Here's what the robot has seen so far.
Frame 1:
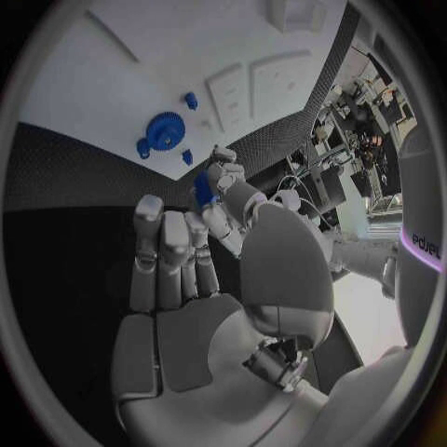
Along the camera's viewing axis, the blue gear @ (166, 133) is 15.3cm out.
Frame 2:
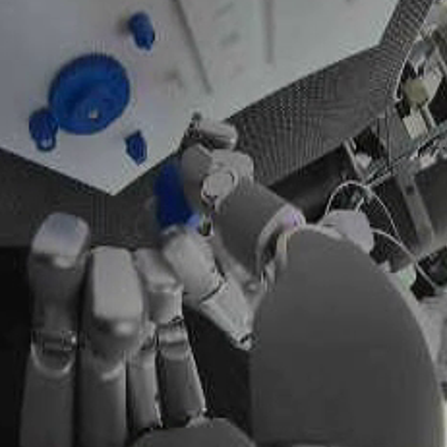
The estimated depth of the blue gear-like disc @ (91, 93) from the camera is 15.8cm.
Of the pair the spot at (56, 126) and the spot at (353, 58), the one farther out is the spot at (353, 58).
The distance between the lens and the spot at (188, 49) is 19.3cm.
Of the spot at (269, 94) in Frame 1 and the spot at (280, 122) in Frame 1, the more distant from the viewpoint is the spot at (280, 122) in Frame 1.
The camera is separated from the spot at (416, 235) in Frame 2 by 101.9cm.
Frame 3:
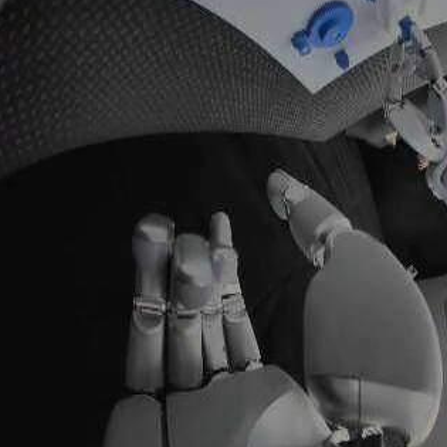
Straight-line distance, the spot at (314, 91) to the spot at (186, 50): 27.5cm.
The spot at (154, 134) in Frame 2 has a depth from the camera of 27.2cm.
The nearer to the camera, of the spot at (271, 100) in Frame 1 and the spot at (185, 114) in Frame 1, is the spot at (185, 114) in Frame 1.
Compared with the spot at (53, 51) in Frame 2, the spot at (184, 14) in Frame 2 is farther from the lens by 2.5cm.
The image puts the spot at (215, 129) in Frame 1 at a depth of 22.0cm.
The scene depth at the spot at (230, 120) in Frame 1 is 20.7cm.
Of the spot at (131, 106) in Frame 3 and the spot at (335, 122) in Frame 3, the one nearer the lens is the spot at (131, 106) in Frame 3.
